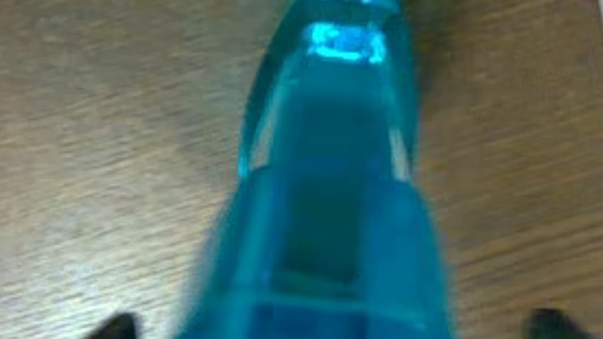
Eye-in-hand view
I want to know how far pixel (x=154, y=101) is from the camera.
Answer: I'd say 7.8 inches.
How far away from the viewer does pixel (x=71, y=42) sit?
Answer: It's roughly 7.5 inches from the lens.
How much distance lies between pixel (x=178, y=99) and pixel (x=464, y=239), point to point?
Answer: Roughly 3.6 inches in a straight line.
